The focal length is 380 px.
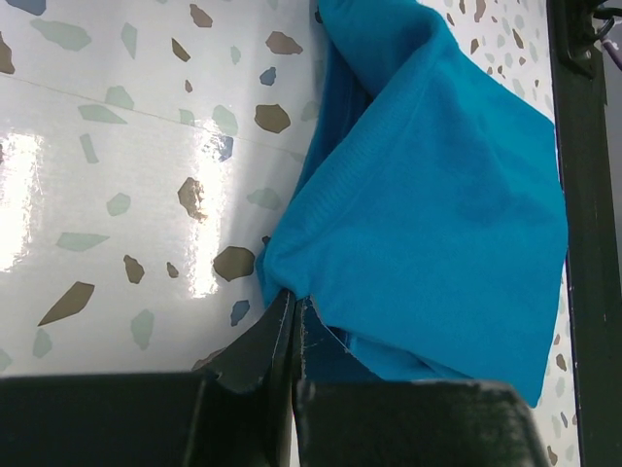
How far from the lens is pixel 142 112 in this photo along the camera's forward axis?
14.6 cm

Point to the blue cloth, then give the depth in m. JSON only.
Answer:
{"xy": [437, 215], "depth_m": 0.198}

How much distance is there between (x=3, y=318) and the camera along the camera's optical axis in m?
0.116

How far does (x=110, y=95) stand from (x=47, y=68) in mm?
20

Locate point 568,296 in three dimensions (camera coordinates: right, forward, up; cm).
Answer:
(23.0, 34.5, -5.5)

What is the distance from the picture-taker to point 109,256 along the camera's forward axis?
134mm

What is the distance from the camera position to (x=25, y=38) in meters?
0.127

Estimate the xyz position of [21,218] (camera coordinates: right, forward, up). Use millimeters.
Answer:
(-95, 121, 6)

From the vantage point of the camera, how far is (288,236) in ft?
0.476

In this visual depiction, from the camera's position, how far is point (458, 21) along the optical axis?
0.285m

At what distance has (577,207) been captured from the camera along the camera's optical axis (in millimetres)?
366

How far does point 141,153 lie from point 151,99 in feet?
0.074

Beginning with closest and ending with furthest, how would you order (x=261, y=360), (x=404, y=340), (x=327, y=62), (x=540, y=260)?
(x=261, y=360), (x=404, y=340), (x=327, y=62), (x=540, y=260)

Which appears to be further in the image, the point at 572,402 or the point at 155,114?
the point at 572,402

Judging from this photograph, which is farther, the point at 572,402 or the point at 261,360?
the point at 572,402

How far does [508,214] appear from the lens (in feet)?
0.725

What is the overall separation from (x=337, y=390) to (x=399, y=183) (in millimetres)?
160

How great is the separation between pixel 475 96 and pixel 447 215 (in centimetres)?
10.3
